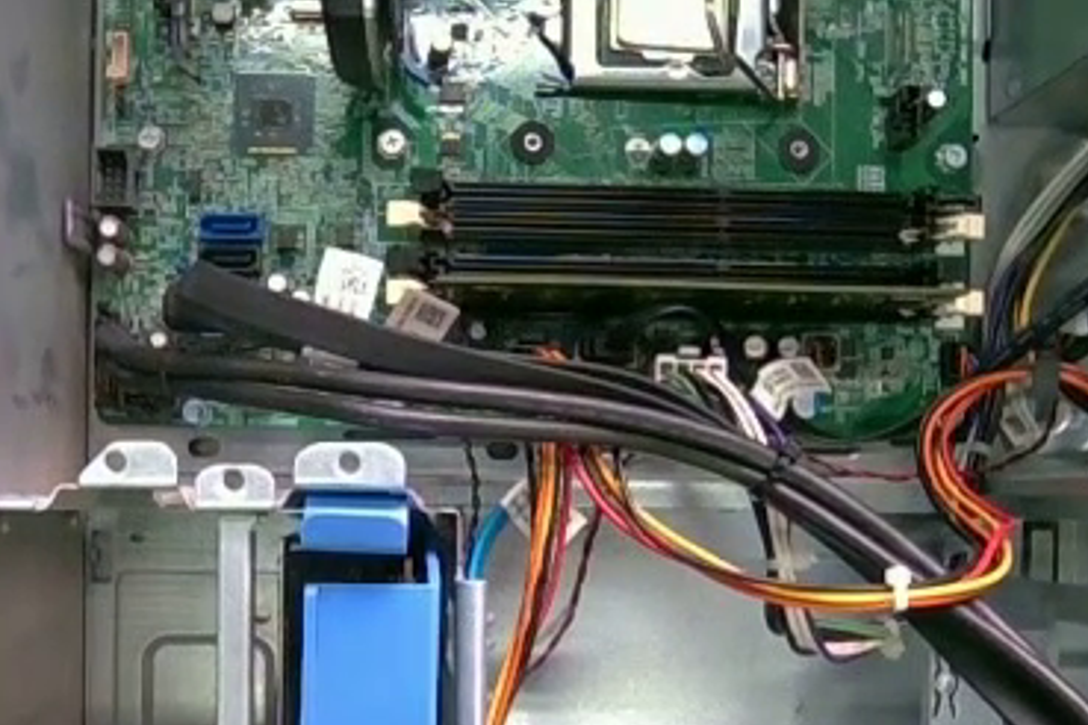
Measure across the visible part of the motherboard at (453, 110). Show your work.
True size ≈ 24.4 cm
Edges: (98, 110), (974, 110)
Apparent size = 974 - 98 = 876 px
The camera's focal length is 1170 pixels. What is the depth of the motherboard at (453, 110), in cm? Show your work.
Depth = focal length * true size / apparent size = 1170 * 24.4 / 876 = 32.6 cm
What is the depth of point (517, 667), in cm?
26.9
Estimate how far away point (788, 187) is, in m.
0.323
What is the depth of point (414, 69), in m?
0.317
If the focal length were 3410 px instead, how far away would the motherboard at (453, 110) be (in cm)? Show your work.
Depth = focal length * true size / apparent size = 3410 * 24.4 / 876 = 95.0 cm
